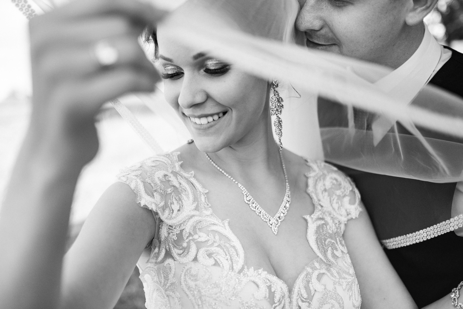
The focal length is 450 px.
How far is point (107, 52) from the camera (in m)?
0.346
